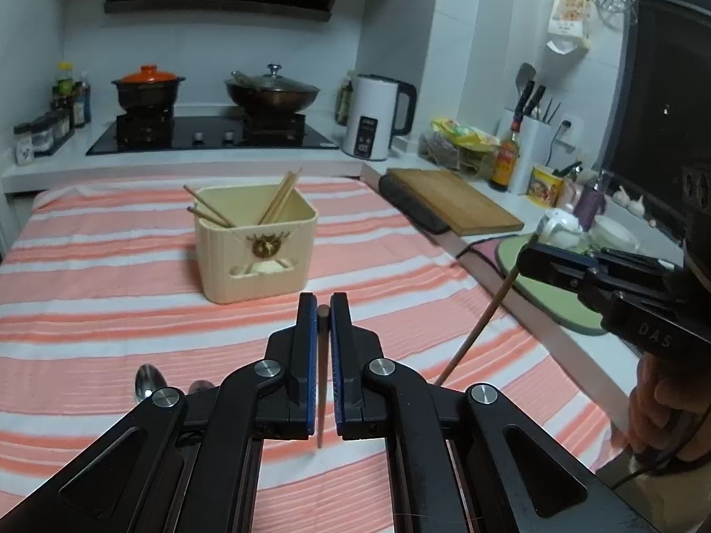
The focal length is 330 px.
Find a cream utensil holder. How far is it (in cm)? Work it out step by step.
Position in the image: (250, 259)
Opposite edges: (196, 246), (313, 240)
Span in pixels = √((313 - 196)² + (246 - 240)²) = 117 px
True span ≈ 16.1 cm
Distance = focal length · true span / span in pixels = 330 · 16.1 / 117 = 45.4 cm
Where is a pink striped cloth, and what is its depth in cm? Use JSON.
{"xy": [96, 293], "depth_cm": 40.2}
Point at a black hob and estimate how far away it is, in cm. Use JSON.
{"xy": [131, 134], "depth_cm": 86.9}
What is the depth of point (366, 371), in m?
0.079
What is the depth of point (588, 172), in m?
0.710
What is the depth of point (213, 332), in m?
0.395
